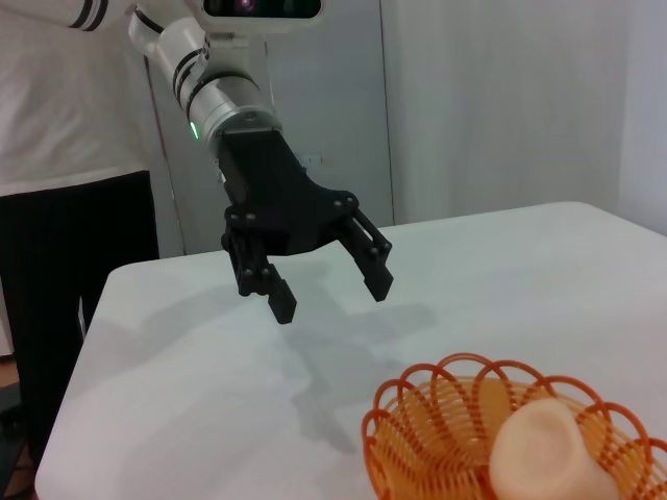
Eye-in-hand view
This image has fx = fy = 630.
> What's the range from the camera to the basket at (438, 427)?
358 mm
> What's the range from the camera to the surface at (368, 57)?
1606 mm
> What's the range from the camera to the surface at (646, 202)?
782 mm
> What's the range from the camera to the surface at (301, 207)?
346 mm
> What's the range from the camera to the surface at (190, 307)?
593 mm
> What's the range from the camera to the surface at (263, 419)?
423 mm
